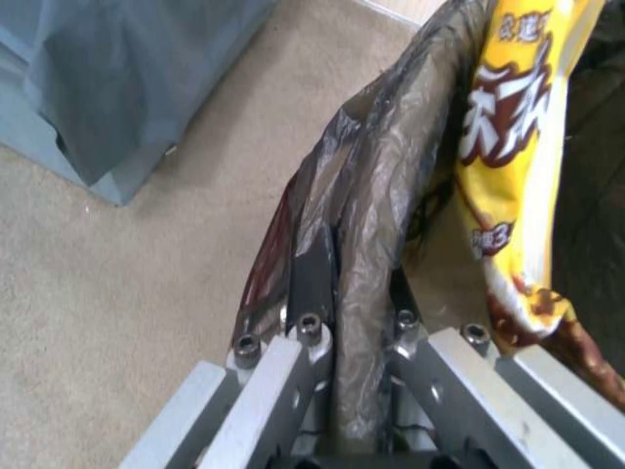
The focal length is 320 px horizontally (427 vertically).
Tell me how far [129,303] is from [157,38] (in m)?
0.273

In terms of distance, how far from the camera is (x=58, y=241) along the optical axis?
18.36 inches

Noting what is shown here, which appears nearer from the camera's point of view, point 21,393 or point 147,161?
point 21,393

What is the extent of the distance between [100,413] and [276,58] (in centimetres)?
61.6

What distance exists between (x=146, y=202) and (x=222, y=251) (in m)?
0.144

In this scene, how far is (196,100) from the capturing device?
0.472 metres

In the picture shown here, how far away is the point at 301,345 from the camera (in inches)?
3.54

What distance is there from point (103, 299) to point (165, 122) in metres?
0.210

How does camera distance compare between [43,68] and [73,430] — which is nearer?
[43,68]

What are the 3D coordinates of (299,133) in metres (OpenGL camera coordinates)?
(-0.024, 0.158, -0.643)

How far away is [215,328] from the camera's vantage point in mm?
455

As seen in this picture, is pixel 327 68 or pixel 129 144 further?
pixel 327 68

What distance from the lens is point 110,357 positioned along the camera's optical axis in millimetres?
417

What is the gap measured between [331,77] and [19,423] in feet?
2.292

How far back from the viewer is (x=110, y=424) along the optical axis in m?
0.383

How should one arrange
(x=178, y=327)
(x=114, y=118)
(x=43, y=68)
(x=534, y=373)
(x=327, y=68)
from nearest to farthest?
(x=534, y=373), (x=43, y=68), (x=114, y=118), (x=178, y=327), (x=327, y=68)

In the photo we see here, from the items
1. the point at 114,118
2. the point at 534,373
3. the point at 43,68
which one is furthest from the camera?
the point at 114,118

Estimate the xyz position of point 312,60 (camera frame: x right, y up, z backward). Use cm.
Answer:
(0.5, 32.0, -75.9)

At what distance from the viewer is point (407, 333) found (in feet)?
0.326

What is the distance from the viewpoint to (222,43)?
50.8 cm

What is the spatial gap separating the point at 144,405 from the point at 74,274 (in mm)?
185

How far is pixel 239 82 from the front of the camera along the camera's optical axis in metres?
0.680

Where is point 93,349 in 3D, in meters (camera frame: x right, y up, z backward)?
(-0.289, -0.111, -0.418)
